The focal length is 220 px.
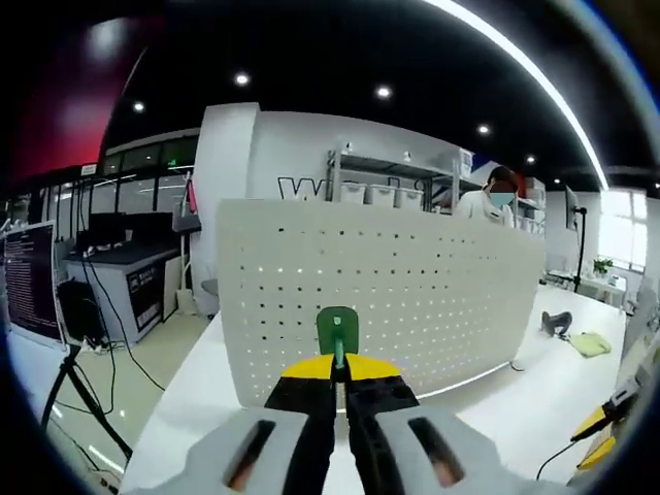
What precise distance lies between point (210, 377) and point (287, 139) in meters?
2.73

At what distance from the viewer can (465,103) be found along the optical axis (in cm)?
207.0

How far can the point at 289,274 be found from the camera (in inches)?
10.97

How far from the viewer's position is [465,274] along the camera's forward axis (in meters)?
0.33

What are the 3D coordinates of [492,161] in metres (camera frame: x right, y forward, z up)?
(3.057, 3.148, 1.773)

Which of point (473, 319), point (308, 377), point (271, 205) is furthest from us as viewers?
point (473, 319)

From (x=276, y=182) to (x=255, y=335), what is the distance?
2.52 metres

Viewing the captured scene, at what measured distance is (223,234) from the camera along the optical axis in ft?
0.84

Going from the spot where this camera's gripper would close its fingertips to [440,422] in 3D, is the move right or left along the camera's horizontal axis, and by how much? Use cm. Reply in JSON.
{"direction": "right", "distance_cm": 3.2}

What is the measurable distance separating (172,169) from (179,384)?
3.55 metres

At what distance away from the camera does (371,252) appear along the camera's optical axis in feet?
0.96

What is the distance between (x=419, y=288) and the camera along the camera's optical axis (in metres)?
0.31

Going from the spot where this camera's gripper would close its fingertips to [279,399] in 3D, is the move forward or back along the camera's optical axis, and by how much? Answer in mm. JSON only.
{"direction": "back", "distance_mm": 57}

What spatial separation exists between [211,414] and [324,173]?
2.67 metres

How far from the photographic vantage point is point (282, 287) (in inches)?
11.01

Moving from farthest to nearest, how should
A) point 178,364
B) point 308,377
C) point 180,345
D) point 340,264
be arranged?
point 180,345, point 178,364, point 340,264, point 308,377

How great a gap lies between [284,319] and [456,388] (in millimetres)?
425

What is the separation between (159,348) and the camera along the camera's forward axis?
1326mm

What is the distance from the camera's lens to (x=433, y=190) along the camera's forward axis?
9.459 feet

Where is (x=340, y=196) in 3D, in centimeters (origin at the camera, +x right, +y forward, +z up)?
(5.6, 213.2, 56.1)

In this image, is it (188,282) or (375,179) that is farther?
(375,179)

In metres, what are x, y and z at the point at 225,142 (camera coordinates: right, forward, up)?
(-1.279, 2.072, 1.277)

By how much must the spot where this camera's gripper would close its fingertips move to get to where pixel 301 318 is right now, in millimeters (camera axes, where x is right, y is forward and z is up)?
(-44, 166, -40)

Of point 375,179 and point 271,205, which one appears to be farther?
point 375,179

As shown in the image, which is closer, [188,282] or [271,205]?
[271,205]

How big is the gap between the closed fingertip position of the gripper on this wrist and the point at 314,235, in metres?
0.17

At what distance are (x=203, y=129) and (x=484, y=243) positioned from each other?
2904 millimetres
